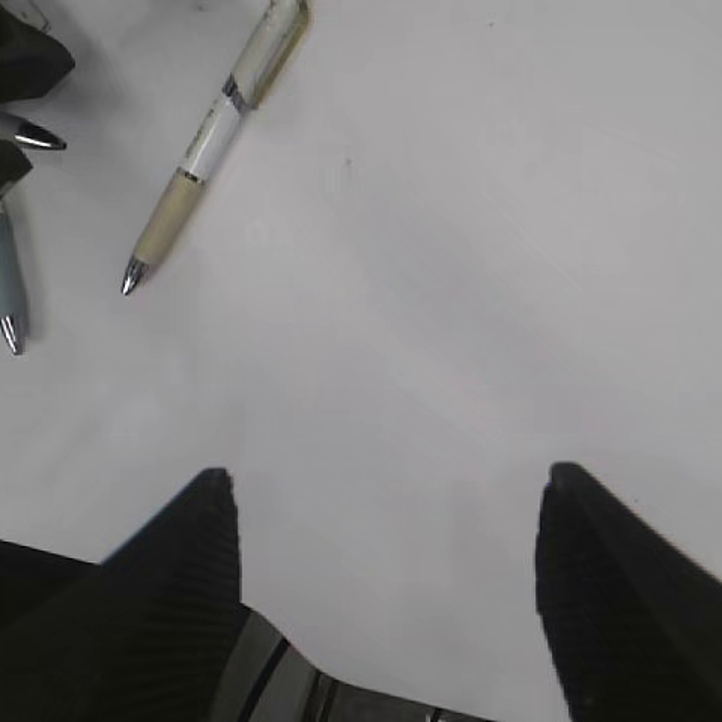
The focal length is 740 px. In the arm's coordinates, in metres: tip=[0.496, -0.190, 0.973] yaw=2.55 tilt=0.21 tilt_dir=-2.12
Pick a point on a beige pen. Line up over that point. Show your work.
Beige pen: pixel (280, 26)
Where the gripper would land: (381, 298)
Offset right in the image ≈ -0.038 m
Offset up in the image ≈ 0.105 m
Image right, in the arm's axes = (cos(yaw), sin(yaw)) = (cos(2.55), sin(2.55)) = (-0.830, 0.558)
Image up, in the arm's axes = (-sin(yaw), cos(yaw)) = (-0.558, -0.830)
Move = offset right × image right + offset up × image up = -0.038 × (-0.830, 0.558) + 0.105 × (-0.558, -0.830) = (-0.027, -0.108) m
New position = tip + move = (0.496, -0.190) + (-0.027, -0.108) = (0.469, -0.298) m
Length of the move = √((-0.027)² + (-0.108)²) = 0.111 m
Lined up to begin with (within 0.02 m)? 0.111 ≥ 0.02, so no
